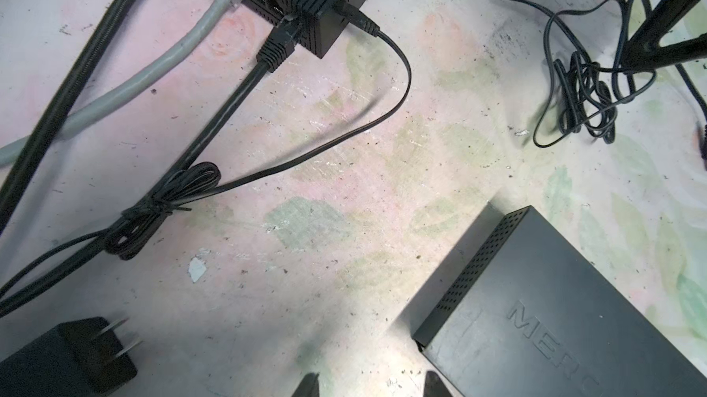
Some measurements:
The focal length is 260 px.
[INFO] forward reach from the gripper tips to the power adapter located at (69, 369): 1.8 centimeters
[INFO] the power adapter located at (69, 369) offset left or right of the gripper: Left: 13.0 centimeters
